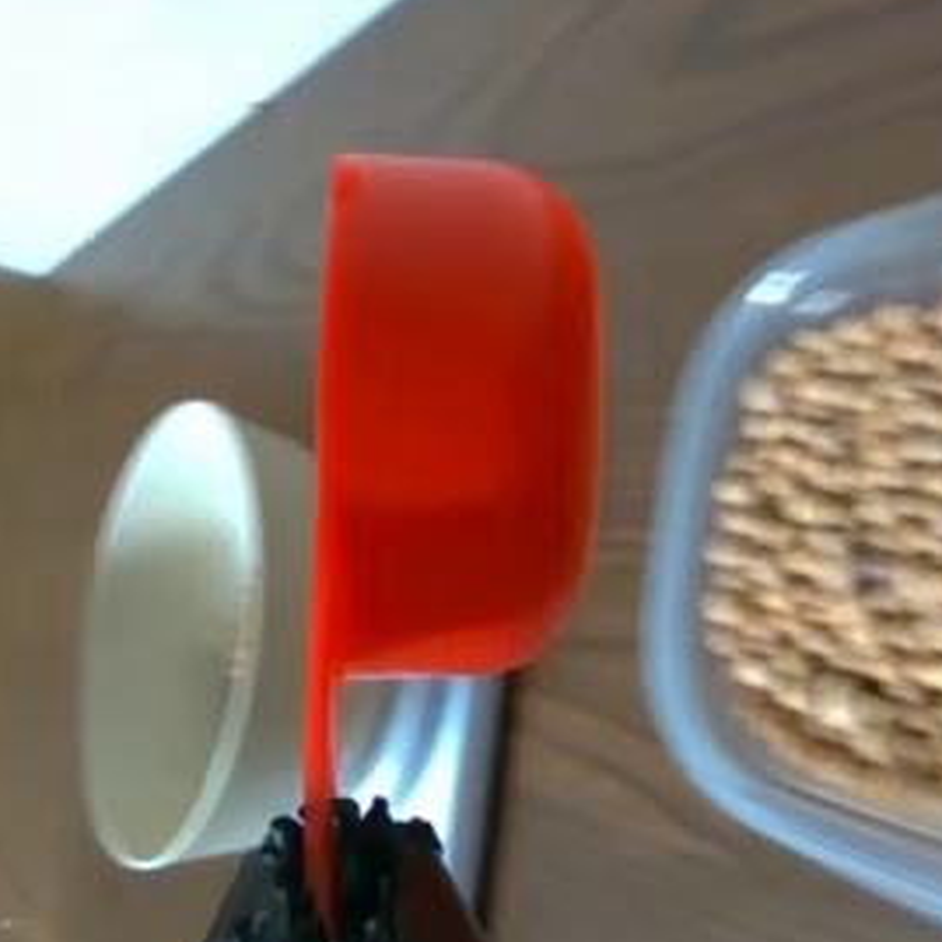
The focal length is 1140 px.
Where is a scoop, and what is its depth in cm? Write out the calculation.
Pixel: (463, 362)
Opposite edges: (316, 545), (585, 555)
Size in the image = √((585 - 316)² + (555 - 545)²) = 269 px
Physical size ≈ 2.4 cm
Distance from the camera = focal length × physical size / size in the image = 1140 × 2.4 / 269 = 10.2 cm
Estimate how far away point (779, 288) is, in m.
0.223
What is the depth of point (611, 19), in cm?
40.2
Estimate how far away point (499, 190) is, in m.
0.107
